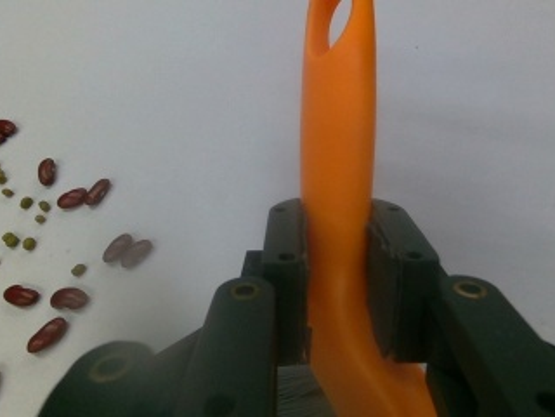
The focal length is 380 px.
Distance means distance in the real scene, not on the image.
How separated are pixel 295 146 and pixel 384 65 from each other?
0.226ft

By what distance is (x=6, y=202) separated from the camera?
0.20m

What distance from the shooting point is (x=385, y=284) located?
7.8 centimetres

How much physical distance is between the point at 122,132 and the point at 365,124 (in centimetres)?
16.4

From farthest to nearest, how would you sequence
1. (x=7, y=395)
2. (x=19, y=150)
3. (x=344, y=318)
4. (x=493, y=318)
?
(x=19, y=150)
(x=7, y=395)
(x=344, y=318)
(x=493, y=318)

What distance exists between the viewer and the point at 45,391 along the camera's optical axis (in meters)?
0.15

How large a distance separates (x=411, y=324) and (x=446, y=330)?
0.036 feet

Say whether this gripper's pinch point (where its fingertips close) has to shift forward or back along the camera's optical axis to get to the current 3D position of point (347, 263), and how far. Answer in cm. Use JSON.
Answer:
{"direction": "back", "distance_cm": 2.4}

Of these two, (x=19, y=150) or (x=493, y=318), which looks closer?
(x=493, y=318)

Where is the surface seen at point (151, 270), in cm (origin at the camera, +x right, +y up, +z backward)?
(-5.4, -2.6, -16.5)

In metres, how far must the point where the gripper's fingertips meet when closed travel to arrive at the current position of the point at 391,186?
0.06

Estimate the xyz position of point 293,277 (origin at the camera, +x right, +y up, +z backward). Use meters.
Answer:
(0.003, -0.013, -0.073)

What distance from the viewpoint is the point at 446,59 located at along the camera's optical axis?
19.2cm

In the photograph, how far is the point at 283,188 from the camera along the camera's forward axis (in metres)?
0.17

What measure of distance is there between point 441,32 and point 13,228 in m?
0.24

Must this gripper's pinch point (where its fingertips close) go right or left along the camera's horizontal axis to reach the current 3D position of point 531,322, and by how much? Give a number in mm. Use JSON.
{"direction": "right", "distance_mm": 74}

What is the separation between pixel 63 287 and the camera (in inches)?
6.68

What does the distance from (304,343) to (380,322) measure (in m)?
0.02

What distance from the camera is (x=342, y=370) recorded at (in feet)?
0.27

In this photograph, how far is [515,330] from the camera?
56 mm

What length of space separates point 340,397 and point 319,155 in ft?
0.18

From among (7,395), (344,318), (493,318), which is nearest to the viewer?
(493,318)

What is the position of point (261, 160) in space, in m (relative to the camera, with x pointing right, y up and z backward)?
(-0.008, 0.023, -0.183)

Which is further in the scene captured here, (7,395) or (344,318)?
(7,395)

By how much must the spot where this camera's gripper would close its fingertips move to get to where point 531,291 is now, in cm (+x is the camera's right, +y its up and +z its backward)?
(7.7, -2.4, -2.0)

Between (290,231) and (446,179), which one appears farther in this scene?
(446,179)

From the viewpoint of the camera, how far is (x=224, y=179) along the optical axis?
0.18 m
